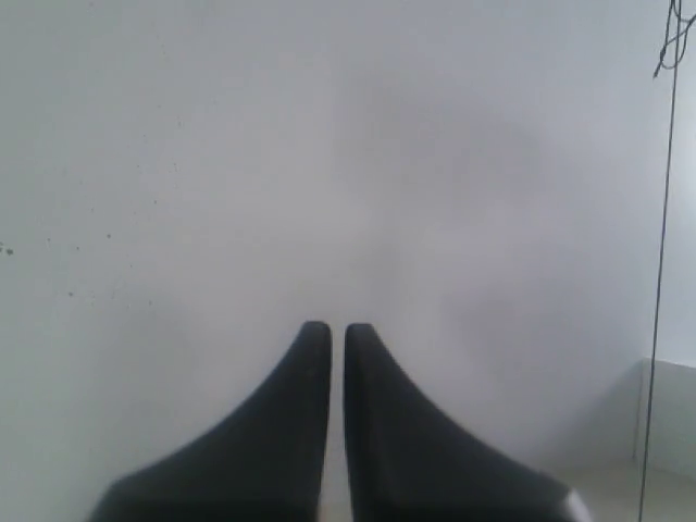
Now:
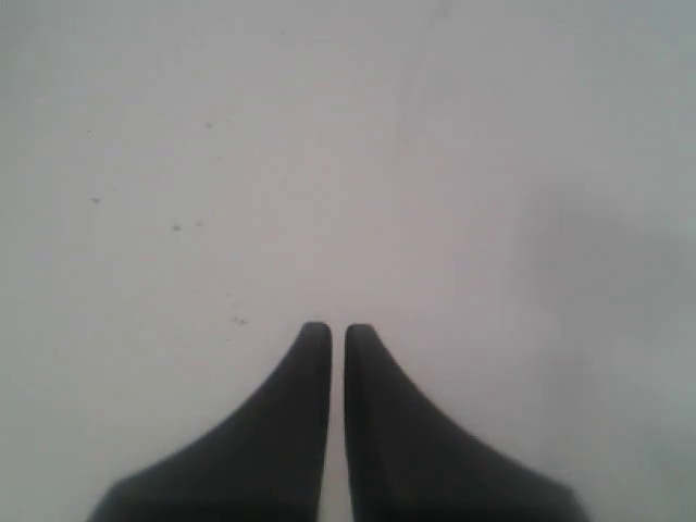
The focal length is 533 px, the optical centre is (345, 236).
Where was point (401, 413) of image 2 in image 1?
on the gripper
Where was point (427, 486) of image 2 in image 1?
on the gripper
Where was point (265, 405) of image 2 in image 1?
on the gripper
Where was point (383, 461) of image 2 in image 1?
on the gripper
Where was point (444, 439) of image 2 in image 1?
on the gripper
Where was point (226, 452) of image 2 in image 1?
on the gripper
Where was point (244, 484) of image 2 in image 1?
on the gripper
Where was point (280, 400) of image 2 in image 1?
on the gripper
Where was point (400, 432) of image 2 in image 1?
on the gripper
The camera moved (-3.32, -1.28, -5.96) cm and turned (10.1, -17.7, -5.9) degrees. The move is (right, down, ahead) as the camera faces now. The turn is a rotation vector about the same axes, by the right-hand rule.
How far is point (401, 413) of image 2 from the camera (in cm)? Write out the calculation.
Same point in image 1: it moves with the camera, so can't triangulate
Depth ≈ 7.8 cm
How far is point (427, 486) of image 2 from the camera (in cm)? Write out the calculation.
Same point in image 1: it moves with the camera, so can't triangulate
Depth ≈ 5.7 cm
